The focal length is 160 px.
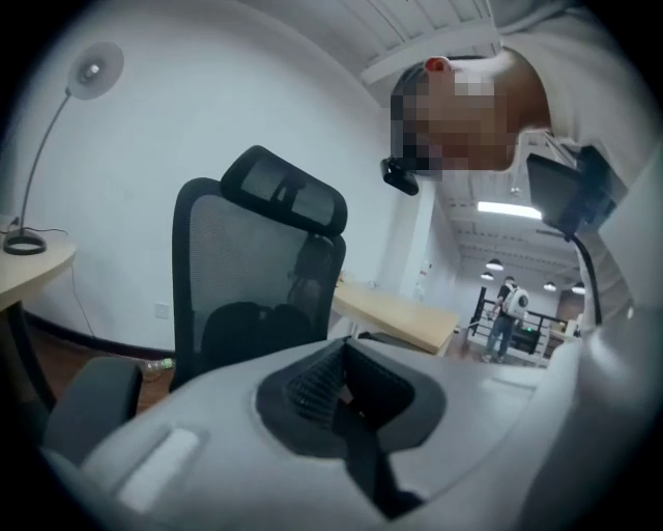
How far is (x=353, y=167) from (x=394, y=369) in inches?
48.95

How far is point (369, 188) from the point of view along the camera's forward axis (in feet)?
3.841

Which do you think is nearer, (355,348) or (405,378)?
(405,378)

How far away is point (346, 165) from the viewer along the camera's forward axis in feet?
3.266

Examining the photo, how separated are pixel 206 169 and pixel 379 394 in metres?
0.920

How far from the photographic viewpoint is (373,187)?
1.197 metres

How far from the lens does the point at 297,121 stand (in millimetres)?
725

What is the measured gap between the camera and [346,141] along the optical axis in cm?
95.2

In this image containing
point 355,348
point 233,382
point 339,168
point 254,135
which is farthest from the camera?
point 339,168

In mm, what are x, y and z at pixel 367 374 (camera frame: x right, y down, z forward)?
(21, 68, 83)

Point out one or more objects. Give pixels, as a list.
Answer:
- mesh backrest (254, 280)

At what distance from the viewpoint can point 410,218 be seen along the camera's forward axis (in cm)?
146.4

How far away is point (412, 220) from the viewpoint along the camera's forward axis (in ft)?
4.744

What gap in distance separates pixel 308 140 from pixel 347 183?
0.387 m

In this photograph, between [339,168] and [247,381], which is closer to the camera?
[247,381]

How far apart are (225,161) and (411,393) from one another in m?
0.934

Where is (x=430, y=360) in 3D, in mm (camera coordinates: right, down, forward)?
(54, 53, 70)

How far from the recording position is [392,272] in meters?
1.478
